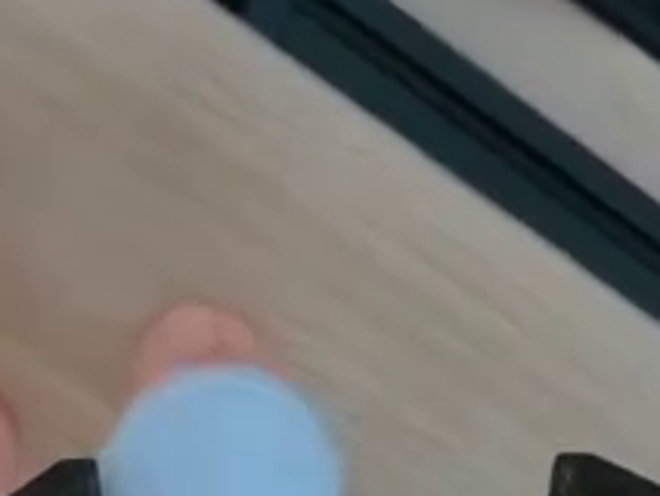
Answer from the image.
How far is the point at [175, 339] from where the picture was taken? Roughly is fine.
17 centimeters
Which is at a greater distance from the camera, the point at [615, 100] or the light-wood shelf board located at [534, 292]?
the point at [615, 100]
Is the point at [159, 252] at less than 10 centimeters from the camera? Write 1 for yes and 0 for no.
0
